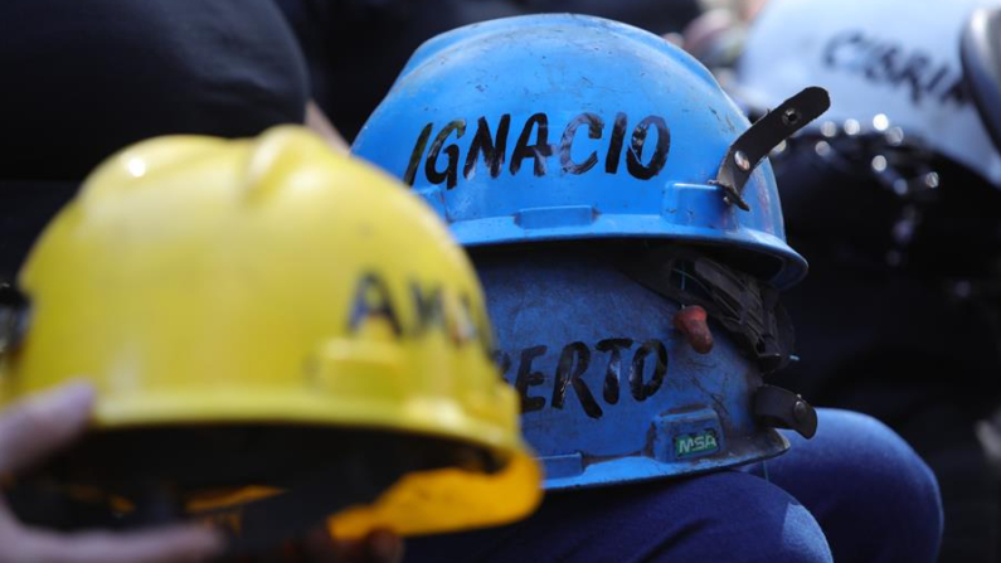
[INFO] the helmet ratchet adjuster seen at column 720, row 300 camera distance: 5 feet
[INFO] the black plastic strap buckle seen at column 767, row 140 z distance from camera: 5 feet
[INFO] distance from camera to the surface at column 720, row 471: 5 feet
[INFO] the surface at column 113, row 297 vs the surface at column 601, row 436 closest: the surface at column 113, row 297
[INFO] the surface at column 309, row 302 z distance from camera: 3 feet
